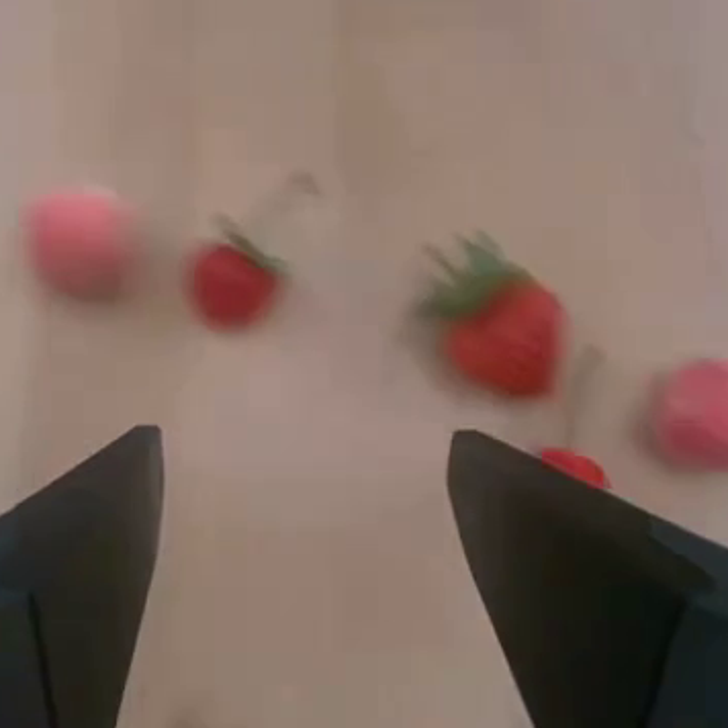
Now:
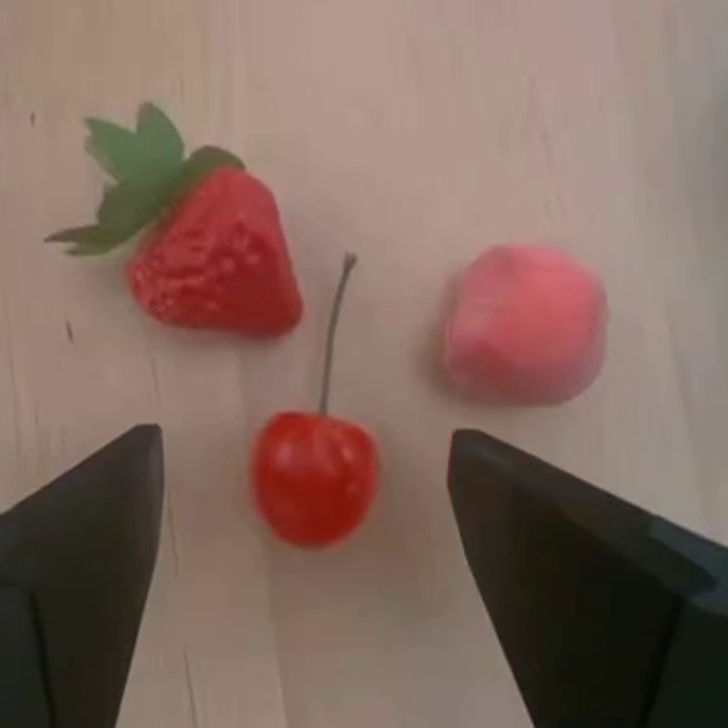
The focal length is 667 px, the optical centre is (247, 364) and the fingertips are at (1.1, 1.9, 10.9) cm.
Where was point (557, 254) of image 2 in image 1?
out of view
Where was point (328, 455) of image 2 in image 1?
[588, 473]
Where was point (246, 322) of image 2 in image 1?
[526, 381]
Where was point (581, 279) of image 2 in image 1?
out of view
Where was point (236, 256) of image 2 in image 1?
[533, 337]
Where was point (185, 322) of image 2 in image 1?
[483, 375]
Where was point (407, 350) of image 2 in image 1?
[621, 417]
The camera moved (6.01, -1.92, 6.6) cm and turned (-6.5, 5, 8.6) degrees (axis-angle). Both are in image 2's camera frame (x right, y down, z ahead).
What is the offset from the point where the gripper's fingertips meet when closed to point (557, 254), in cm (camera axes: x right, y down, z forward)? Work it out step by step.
In image 1: out of view, so can't triangulate
Depth by eye ≈ 12.4 cm
Right of the camera = (x − centre x) × depth / focal length = (557 − 247) × 12.4 / 667 = 5.8 cm
Down from the camera = (y − centre y) × depth / focal length = (254 − 364) × 12.4 / 667 = -2.0 cm
From the fingertips = (right, down, depth) − fingertips = (5.8, -2.0, 12.4) − (1.1, 1.9, 10.9) = (4.7, -3.9, 1.5) cm
Would the fingertips close on that exact spot? no
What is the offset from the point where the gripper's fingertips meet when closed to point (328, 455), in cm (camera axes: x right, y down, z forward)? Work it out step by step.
In image 1: (588, 473)
Lens distortion: small
Corrected for the turn = (588, 473) rotated by (6.5, -5, -8.6) degrees = (522, 349)
Parallax in x = 522 − 328 = 194 px
Pixels from centre = 522 − 247 = 275 px
Depth = (focal length × move right − pixels from centre × move ahead) / parallax = (667 × 6.01 − 275 × 6.6) / 194 = (4008.67 − 1815) / 194 = 2193.67 / 194 = 11.3 cm
Right of the camera = (x − centre x) × depth / focal length = (328 − 247) × 11.3 / 667 = 1.4 cm
Down from the camera = (y − centre y) × depth / focal length = (455 − 364) × 11.3 / 667 = 1.5 cm
From the fingertips = (right, down, depth) − fingertips = (1.4, 1.5, 11.3) − (1.1, 1.9, 10.9) = (0.3, -0.4, 0.4) cm
Would the fingertips close on that exact spot? yes
